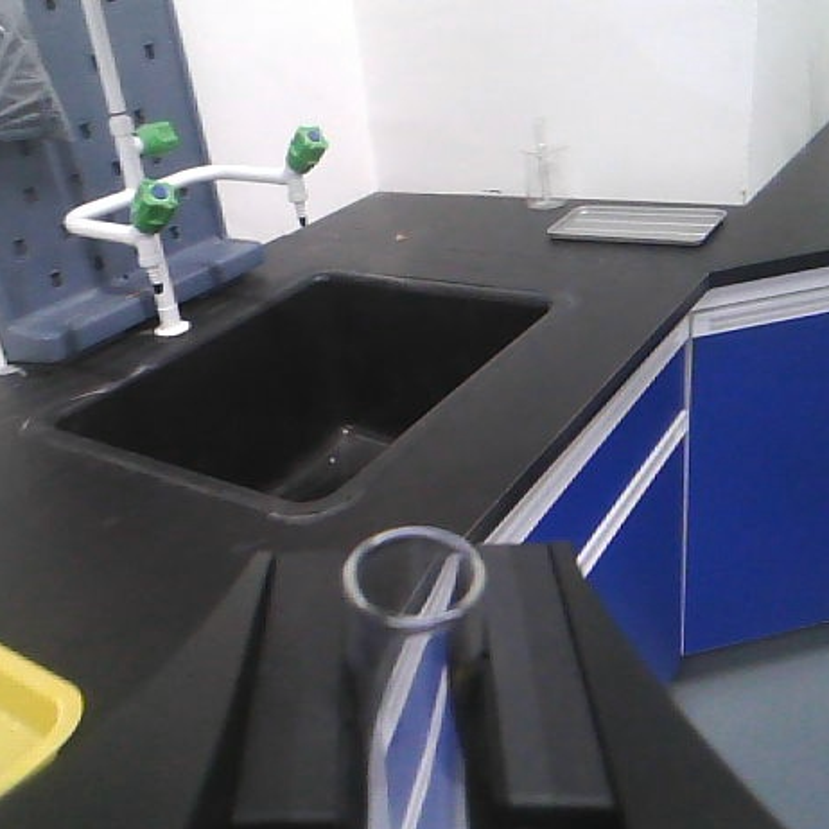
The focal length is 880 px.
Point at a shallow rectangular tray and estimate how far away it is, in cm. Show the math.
Pixel: (655, 225)
Endpoints: (557, 221), (715, 227)
Span in the image = √((715 − 557)² + (227 − 221)²) = 158 px
Actual span ≈ 23.6 cm
Distance from the camera = focal length × actual span / span in the image = 880 × 23.6 / 158 = 131.4 cm
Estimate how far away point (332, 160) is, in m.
1.610
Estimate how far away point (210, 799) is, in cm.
7.3
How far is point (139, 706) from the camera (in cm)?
8.6
